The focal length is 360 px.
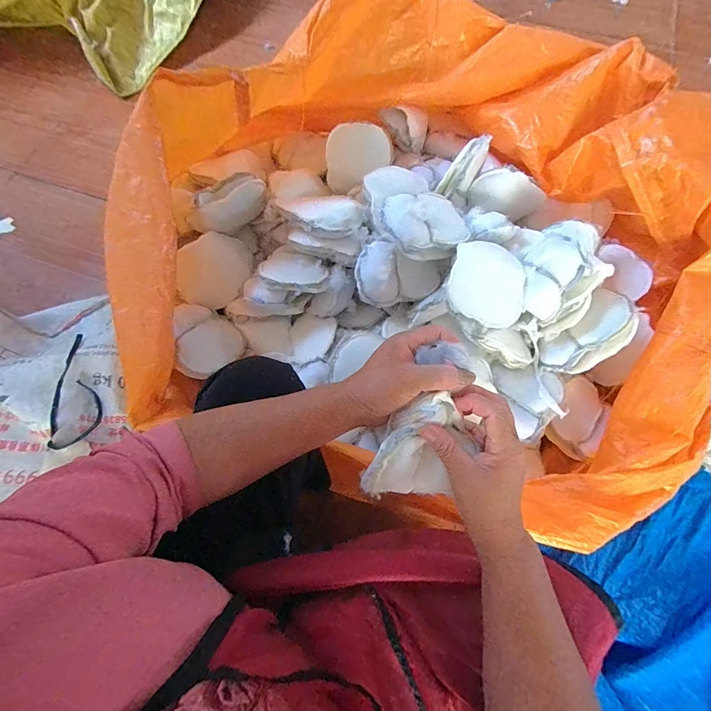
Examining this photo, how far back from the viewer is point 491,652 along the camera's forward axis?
0.310 m

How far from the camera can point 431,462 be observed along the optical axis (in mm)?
348

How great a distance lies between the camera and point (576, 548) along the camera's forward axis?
21.82 inches

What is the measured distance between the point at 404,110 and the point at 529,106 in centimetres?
28.2

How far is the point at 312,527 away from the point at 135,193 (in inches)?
27.68

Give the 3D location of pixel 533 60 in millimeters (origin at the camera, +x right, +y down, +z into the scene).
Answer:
(388, -644, 777)

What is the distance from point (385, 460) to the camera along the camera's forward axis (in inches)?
12.52

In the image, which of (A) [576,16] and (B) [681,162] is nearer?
(B) [681,162]

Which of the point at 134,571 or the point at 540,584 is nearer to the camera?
the point at 134,571

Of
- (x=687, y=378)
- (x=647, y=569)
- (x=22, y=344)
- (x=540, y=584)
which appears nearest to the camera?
(x=540, y=584)

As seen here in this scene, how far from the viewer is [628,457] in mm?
611

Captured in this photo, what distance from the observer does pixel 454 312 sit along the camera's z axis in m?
0.627

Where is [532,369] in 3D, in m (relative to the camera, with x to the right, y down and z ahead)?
(0.353, 0.027, 0.709)

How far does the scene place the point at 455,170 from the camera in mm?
742

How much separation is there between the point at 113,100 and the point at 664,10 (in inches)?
74.46

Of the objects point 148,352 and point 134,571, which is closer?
point 134,571

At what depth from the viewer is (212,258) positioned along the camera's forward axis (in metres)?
0.809

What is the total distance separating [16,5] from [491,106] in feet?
5.048

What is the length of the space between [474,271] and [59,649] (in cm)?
66.0

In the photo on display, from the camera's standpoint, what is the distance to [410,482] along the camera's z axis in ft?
1.124

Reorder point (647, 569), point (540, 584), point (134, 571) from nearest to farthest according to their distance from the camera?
1. point (134, 571)
2. point (540, 584)
3. point (647, 569)

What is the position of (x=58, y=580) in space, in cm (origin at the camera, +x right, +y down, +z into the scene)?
(-15.9, 12.0, 19.1)

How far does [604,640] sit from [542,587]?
0.337 ft
